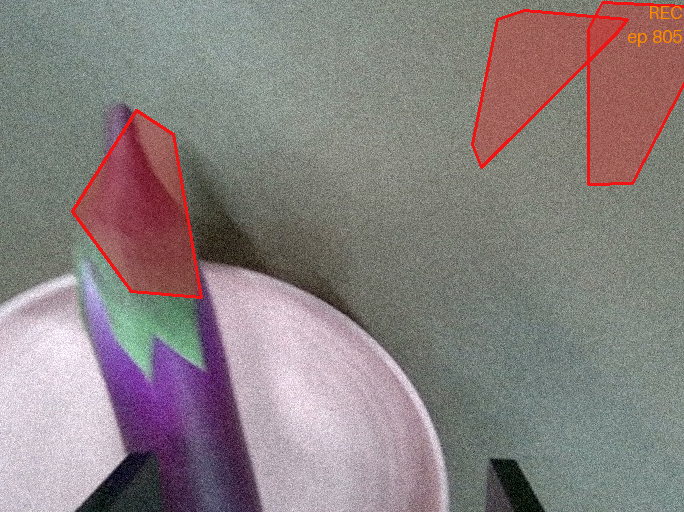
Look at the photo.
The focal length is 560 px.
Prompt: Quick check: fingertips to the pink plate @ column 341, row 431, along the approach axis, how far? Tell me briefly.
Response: Roughly 5.8 cm.

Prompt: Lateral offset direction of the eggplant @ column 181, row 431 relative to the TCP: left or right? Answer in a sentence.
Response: I'm going with left.

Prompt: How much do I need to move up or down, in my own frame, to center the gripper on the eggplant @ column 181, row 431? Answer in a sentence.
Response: Offset is 1.7 cm up.

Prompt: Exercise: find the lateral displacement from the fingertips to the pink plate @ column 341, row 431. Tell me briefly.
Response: 0.4 cm right, more or less.

